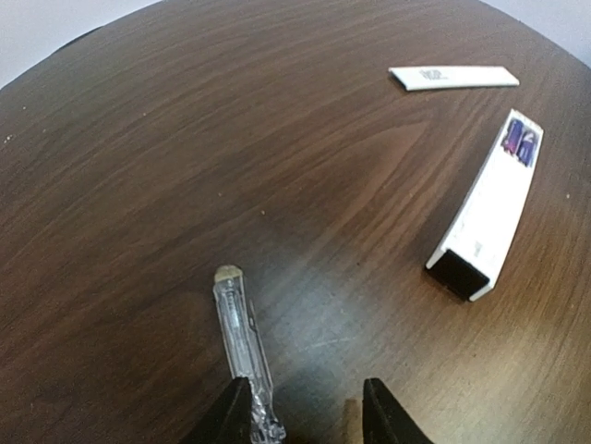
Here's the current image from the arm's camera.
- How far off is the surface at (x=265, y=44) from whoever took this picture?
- 9.8 inches.
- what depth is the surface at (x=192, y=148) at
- 7.0 inches.
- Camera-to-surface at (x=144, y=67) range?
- 9.3 inches.
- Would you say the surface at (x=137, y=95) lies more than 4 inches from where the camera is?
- Yep.
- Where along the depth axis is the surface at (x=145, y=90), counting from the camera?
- 8.4 inches.
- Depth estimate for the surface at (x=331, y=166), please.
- 6.8 inches.
